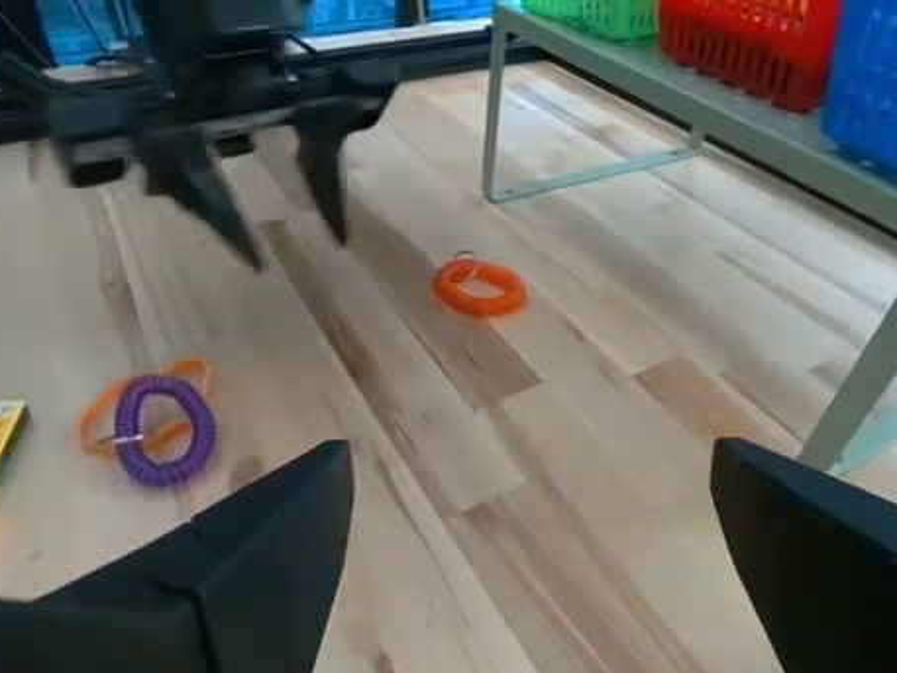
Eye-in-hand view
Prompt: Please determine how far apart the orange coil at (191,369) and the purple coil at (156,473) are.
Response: roughly 7.4cm

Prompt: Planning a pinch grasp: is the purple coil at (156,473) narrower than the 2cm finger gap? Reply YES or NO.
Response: NO

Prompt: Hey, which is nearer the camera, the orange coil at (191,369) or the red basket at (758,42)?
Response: the red basket

